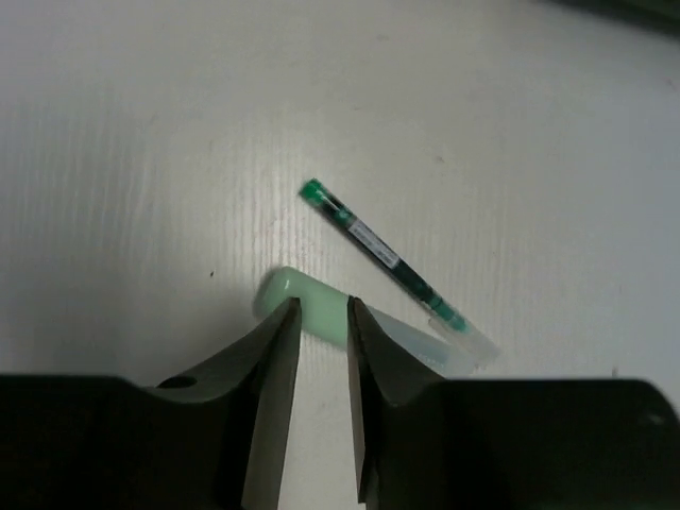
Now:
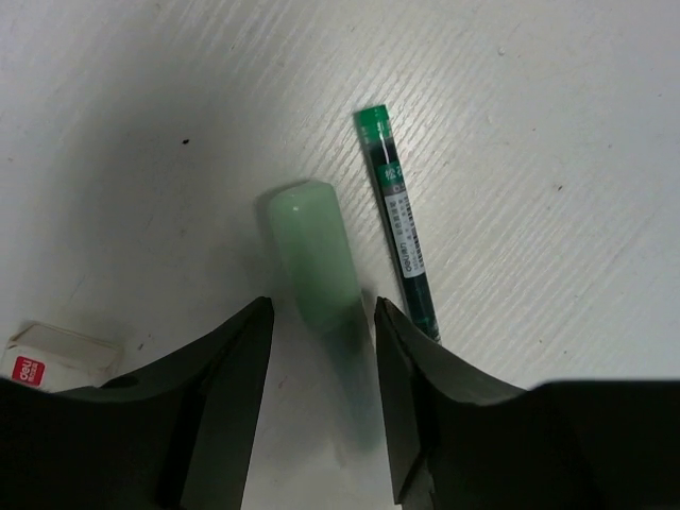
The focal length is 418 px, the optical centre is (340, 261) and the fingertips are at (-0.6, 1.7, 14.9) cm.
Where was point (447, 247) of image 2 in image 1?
[402, 233]
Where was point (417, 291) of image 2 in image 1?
[402, 272]
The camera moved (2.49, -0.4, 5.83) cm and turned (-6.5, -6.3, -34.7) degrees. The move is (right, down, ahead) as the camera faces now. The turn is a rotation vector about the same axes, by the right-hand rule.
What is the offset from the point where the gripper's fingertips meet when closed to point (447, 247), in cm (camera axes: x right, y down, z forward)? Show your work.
Match in image 1: (402, 233)
Lens distortion: small
Without the rotation = (402, 233) rotated by (6.5, 6.3, 34.7) degrees = (467, 242)
Parallax in x = 467 - 447 = 20 px
Pixels from centre = 467 - 340 = 127 px
Depth = (focal length * move right - pixels from centre * move ahead) / parallax = (418 * 2.49 - 127 * 5.83) / 20 = (1040.82 - 740.41) / 20 = 300.41 / 20 = 15.0 cm
Right of the camera = (x - centre x) * depth / focal length = (447 - 340) * 15.0 / 418 = 3.8 cm
Down from the camera = (y - centre y) * depth / focal length = (247 - 261) * 15.0 / 418 = -0.5 cm
Offset = (right, down, depth) - fingertips = (3.8, -0.5, 15.0) - (-0.6, 1.7, 14.9) = (4.4, -2.2, 0.1) cm
Is that point where the fingertips would close? no
